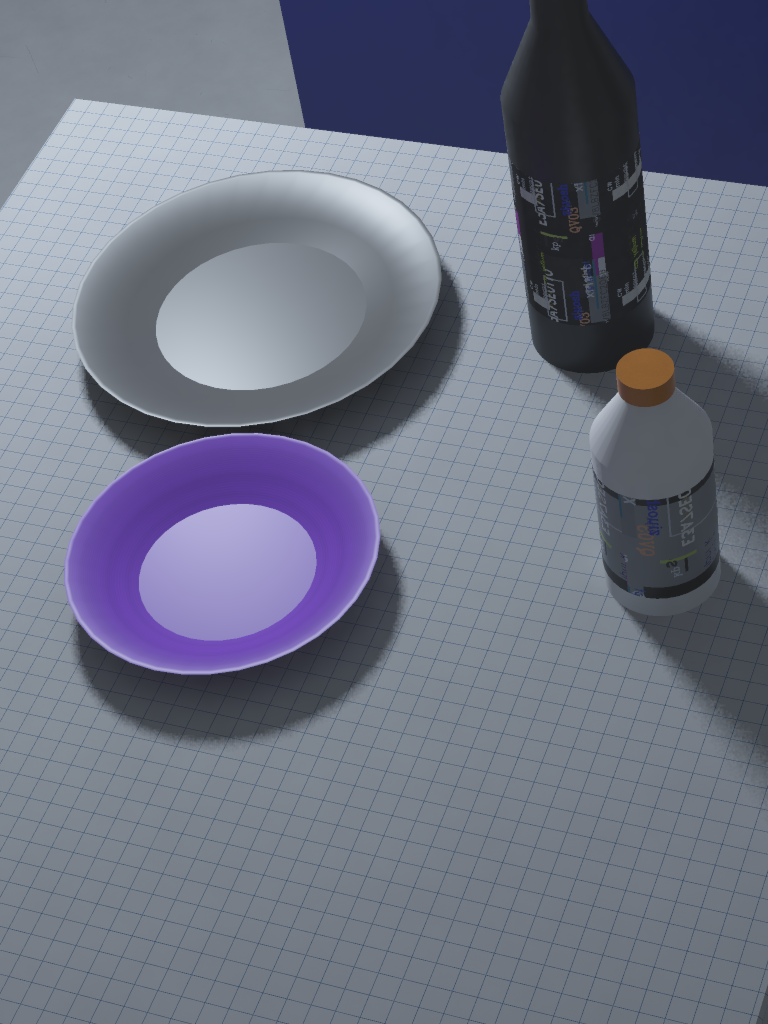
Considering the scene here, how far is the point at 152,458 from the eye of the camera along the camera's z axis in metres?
1.49

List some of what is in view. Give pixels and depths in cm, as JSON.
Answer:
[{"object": "bottle", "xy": [655, 490], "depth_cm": 131.0}]

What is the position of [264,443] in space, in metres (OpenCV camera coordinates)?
(-0.071, -0.041, 1.488)

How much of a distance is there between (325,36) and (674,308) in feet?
2.23

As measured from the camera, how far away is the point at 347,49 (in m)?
2.13

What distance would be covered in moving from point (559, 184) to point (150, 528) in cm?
31.2

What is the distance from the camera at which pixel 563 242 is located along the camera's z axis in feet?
4.74

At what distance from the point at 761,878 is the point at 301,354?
478 mm

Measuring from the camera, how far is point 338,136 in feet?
5.61

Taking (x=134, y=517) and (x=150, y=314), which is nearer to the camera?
(x=134, y=517)

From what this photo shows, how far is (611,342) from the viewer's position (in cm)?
150.4

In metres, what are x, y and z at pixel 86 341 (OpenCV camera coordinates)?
(-0.187, -0.107, 1.571)

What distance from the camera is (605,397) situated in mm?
1505

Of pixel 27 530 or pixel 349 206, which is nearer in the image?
pixel 27 530

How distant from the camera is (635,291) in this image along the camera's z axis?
1.49 meters

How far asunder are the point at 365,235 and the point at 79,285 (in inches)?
7.35

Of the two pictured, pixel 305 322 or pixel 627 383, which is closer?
pixel 627 383

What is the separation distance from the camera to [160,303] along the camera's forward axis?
1.61 m
